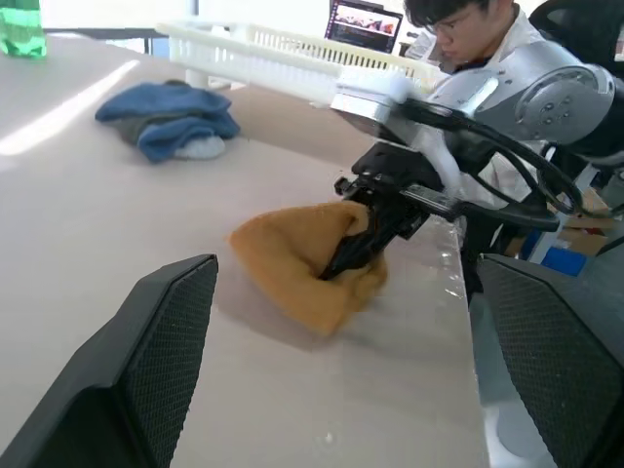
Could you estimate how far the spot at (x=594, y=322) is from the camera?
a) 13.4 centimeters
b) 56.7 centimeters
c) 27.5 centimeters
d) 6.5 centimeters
d)

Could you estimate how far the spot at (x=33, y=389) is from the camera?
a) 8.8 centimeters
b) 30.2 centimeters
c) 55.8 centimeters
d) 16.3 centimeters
d)

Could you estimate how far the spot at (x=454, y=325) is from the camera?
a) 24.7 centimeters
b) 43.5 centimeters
a)

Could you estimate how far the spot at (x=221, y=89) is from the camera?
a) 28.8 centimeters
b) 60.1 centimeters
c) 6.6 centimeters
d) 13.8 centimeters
b)

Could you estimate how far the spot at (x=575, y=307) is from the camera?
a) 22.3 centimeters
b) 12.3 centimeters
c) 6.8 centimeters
c)

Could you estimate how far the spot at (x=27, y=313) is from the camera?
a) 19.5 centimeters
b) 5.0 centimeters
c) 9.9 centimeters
a)

